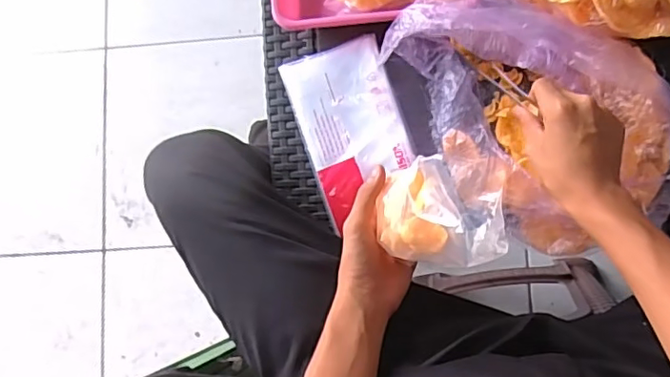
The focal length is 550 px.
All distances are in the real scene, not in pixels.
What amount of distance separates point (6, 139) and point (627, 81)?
1177mm

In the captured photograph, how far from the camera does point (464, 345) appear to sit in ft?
1.539

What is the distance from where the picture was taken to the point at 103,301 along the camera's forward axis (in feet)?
3.771

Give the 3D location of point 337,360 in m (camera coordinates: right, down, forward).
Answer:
(0.005, 0.131, 0.438)

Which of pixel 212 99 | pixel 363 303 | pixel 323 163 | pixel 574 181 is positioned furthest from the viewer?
pixel 212 99

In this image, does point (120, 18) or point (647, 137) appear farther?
point (120, 18)

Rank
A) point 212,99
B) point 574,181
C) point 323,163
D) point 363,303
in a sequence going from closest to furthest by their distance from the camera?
point 574,181
point 363,303
point 323,163
point 212,99

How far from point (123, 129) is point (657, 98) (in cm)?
99.0

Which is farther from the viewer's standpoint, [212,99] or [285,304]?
[212,99]

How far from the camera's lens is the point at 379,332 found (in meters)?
0.465

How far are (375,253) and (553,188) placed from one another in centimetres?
15.8

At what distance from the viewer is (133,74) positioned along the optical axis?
3.817ft

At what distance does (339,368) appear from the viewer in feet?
1.423

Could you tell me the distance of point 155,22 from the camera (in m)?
1.180

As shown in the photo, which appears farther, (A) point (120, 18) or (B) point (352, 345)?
(A) point (120, 18)

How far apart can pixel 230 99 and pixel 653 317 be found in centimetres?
90.3

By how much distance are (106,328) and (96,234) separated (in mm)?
179

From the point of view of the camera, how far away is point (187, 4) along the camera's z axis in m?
1.182

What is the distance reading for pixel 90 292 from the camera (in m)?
1.152

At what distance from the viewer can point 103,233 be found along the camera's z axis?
3.811 feet

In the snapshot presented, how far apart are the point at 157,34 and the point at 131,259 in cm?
44.8

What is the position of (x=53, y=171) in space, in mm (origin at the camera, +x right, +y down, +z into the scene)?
(-539, -38, 1192)

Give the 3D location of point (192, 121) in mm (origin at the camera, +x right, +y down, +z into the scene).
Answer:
(-268, -132, 1130)
